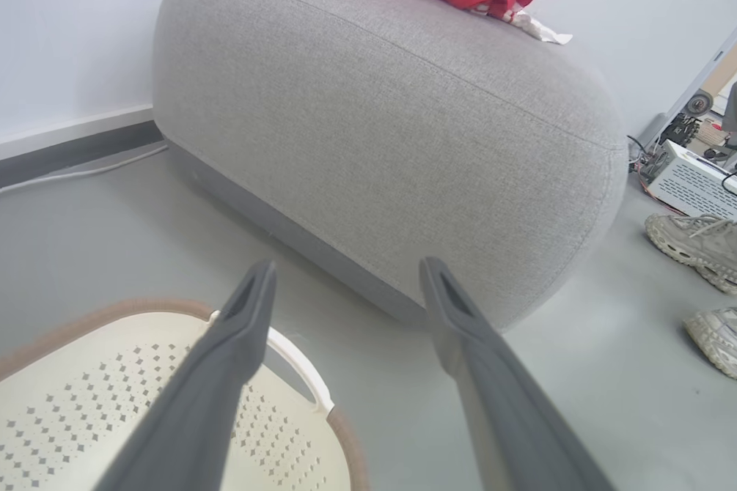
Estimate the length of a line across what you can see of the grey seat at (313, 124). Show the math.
True size: about 52.2 cm
Edges: (152, 69), (610, 226)
Apparent size = sqrt((610 - 152)^2 + (226 - 69)^2) = 484 px
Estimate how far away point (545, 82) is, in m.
0.313
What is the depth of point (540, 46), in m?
0.372
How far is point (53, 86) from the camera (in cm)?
48.2
